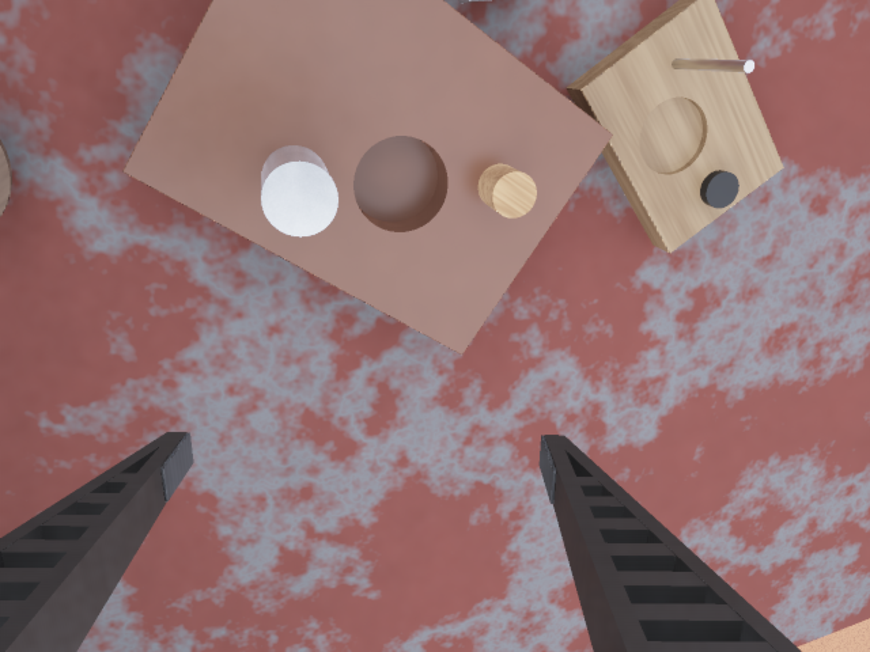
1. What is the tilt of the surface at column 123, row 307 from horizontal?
0 degrees.
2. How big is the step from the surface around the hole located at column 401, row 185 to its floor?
2.3 centimetres.
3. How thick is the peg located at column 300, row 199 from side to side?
3.2 centimetres.
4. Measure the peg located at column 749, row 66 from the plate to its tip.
6.2 centimetres.
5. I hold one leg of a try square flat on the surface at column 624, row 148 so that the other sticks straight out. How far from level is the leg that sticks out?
89 degrees.
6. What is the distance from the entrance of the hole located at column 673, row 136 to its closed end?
0.5 centimetres.
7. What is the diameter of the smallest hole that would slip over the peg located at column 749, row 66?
0.6 centimetres.
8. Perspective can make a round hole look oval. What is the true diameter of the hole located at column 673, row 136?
4.3 centimetres.
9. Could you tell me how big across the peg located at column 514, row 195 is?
2.3 centimetres.
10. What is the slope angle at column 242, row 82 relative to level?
0 degrees.
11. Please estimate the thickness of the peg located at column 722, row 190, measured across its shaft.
2.2 centimetres.
